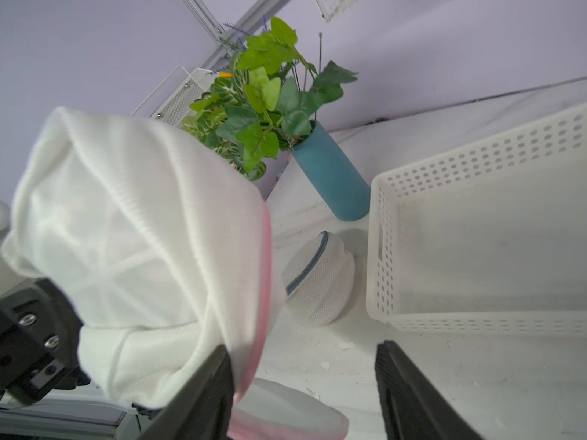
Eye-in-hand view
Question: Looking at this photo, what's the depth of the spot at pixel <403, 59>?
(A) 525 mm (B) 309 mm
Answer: A

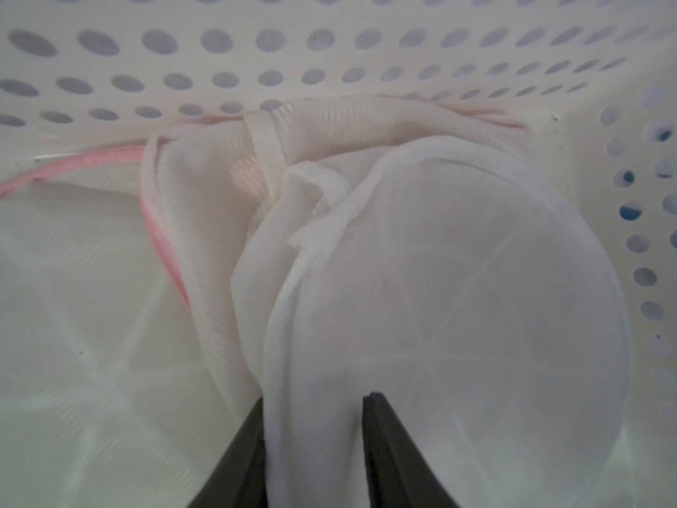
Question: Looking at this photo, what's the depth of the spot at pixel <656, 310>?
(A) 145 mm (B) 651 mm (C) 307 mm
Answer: A

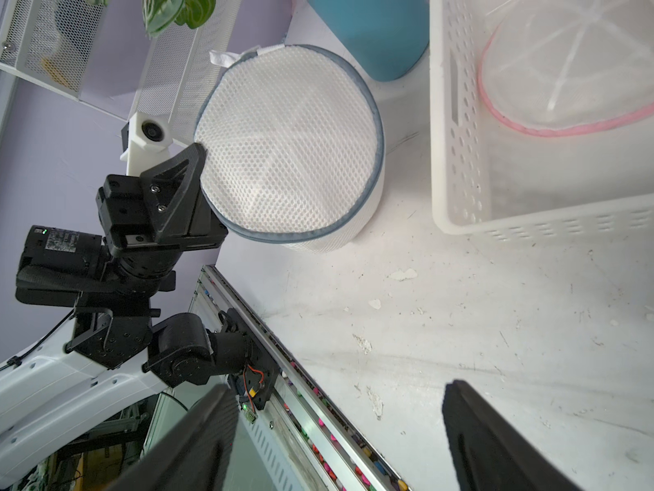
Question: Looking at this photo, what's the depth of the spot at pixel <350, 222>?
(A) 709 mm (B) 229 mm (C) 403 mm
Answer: B

